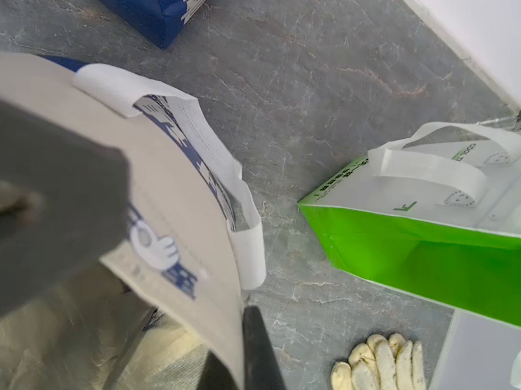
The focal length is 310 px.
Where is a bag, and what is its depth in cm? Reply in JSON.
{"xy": [476, 224], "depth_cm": 20.5}
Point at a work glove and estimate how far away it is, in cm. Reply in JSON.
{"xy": [379, 385], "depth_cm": 42.9}
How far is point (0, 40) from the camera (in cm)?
34.4
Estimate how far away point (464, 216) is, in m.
0.219
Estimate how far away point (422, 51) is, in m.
0.548
